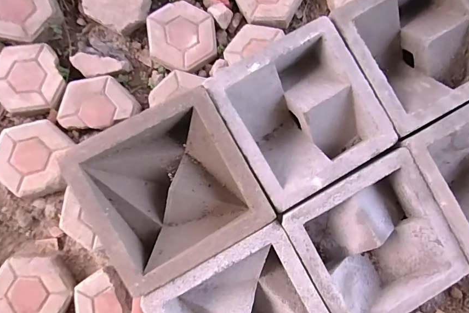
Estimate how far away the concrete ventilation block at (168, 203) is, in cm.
42.9
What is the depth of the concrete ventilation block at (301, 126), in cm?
46.4
